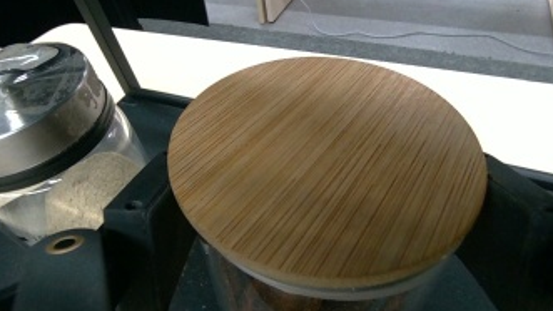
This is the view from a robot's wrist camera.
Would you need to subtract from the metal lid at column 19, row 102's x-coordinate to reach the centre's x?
No
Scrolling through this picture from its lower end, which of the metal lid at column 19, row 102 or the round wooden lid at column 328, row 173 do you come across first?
The round wooden lid
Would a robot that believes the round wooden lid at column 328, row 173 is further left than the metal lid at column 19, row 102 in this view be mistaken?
Yes
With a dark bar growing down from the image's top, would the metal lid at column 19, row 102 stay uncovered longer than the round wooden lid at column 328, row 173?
No
